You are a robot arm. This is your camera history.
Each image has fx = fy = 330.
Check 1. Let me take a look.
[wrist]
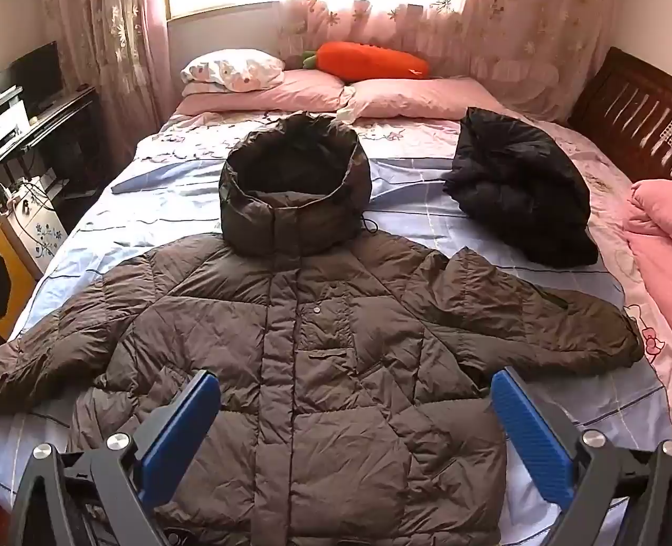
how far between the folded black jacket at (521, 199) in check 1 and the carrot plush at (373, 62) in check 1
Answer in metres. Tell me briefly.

That's roughly 1.172 metres.

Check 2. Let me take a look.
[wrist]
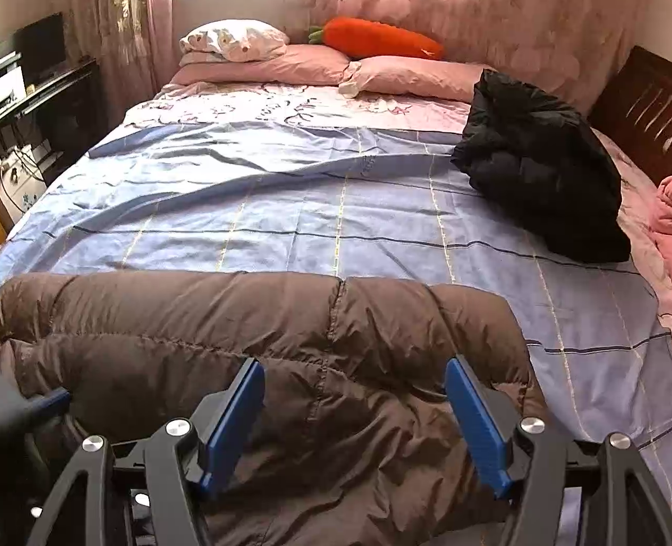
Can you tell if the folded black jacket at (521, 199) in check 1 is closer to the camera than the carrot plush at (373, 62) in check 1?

yep

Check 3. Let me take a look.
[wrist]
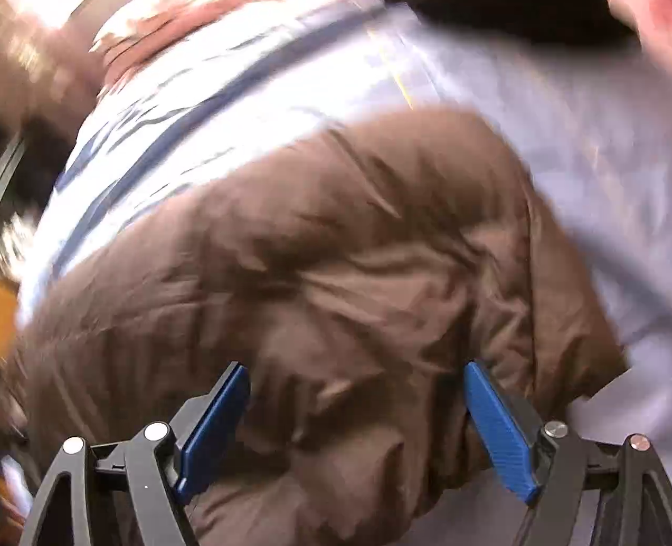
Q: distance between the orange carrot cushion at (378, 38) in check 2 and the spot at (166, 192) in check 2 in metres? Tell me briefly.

It comes to 1.272 metres.

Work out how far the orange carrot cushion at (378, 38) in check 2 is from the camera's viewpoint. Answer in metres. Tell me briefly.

Looks like 1.228 metres.

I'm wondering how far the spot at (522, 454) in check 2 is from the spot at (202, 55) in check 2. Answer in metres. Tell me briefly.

Close to 1.593 metres.

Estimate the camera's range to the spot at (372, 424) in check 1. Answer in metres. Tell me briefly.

The spot at (372, 424) in check 1 sits about 0.459 metres away.

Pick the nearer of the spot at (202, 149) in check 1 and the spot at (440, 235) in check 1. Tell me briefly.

The closer one is the spot at (440, 235) in check 1.

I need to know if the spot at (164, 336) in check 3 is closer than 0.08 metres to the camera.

nope

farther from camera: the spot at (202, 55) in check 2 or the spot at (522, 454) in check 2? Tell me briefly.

The farther one is the spot at (202, 55) in check 2.

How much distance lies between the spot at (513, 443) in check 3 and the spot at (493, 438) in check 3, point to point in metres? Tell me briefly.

0.015 metres

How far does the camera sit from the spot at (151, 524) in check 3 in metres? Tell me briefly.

0.040 metres from the camera.

